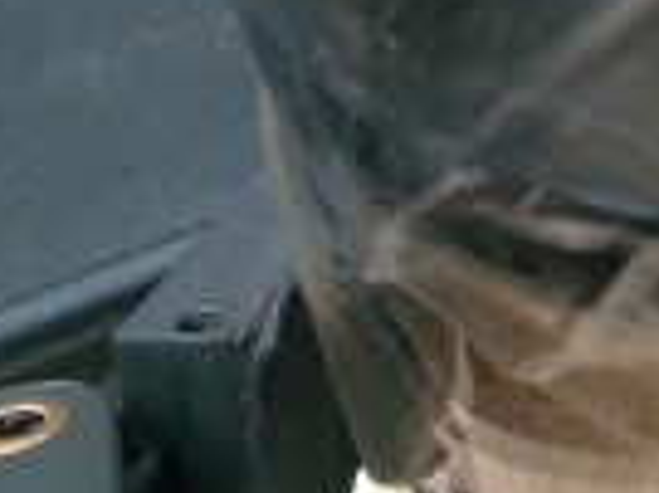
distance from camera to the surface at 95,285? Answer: I'd estimate 11.2 cm.
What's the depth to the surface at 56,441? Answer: It's roughly 7.4 cm from the lens.
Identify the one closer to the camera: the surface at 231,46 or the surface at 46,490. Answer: It looks like the surface at 46,490 is nearer.
